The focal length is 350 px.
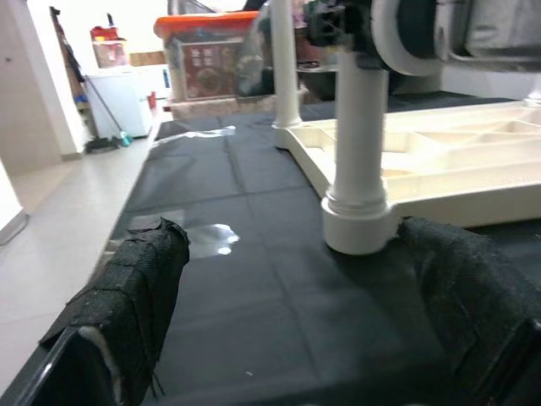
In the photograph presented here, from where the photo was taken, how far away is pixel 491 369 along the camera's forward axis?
64 millimetres

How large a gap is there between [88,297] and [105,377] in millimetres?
15

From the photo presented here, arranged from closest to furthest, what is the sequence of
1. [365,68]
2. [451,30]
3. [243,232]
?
[451,30], [365,68], [243,232]

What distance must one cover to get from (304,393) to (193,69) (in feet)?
3.95

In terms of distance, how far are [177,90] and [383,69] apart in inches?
44.81

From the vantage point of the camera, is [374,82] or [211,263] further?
[211,263]

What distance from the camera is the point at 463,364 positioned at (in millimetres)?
72

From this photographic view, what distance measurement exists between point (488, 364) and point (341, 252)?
22.5 centimetres

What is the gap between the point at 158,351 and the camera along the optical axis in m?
0.08

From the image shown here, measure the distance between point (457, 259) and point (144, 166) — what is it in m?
0.54

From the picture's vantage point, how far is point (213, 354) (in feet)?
0.67

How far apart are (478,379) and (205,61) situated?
4.182ft

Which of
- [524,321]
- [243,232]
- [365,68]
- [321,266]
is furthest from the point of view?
[243,232]

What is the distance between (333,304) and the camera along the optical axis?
23.4cm

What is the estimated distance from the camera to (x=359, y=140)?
25.4 centimetres

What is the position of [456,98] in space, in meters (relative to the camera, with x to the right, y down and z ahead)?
(0.460, -0.267, 0.857)

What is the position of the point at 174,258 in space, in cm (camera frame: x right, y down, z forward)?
(-2.6, 1.4, 9.0)

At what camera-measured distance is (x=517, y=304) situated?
6.1 centimetres

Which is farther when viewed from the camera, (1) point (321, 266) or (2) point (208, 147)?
(2) point (208, 147)

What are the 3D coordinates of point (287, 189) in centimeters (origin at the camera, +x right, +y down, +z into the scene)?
(1.9, -1.8, 41.8)

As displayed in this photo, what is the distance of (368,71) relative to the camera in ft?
0.76

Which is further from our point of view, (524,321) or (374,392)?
(374,392)

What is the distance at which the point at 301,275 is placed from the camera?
266mm
